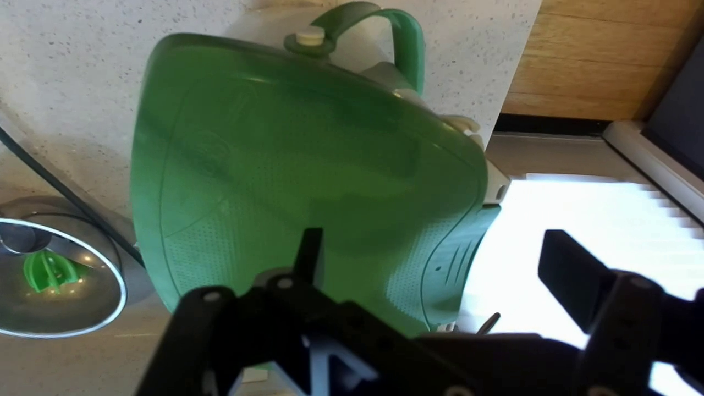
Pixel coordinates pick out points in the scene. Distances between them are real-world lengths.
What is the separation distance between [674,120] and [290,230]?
1.73 metres

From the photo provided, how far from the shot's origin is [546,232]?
15.2 centimetres

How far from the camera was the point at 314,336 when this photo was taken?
0.305ft

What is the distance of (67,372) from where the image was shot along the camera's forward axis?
0.58 metres

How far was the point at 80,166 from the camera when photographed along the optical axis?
1.453 ft

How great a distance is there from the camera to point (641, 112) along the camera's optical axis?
1.62 meters

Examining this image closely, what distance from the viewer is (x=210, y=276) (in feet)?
0.81

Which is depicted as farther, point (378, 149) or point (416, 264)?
point (416, 264)

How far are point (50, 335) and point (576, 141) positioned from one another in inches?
68.94

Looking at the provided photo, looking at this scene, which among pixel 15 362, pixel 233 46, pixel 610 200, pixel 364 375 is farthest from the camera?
pixel 610 200

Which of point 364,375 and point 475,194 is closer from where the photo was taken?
point 364,375

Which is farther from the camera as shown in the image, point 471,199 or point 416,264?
point 416,264

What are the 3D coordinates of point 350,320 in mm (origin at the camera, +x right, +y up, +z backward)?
(-1, -27, -91)

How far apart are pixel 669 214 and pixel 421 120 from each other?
5.007 feet

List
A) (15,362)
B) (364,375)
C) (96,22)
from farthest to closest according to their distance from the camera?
(15,362) → (96,22) → (364,375)

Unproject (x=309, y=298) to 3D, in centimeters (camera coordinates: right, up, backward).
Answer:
(-1.2, -2.6, -10.6)

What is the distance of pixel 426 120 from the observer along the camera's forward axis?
0.20 m

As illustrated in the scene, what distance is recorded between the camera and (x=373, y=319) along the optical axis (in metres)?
0.09

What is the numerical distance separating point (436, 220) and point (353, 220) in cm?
4.9

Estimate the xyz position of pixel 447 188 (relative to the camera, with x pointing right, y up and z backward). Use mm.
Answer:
(51, 6, -220)

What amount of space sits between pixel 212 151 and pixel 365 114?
7.7 cm

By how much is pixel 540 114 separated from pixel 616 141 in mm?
323

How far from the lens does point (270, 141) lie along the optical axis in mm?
195
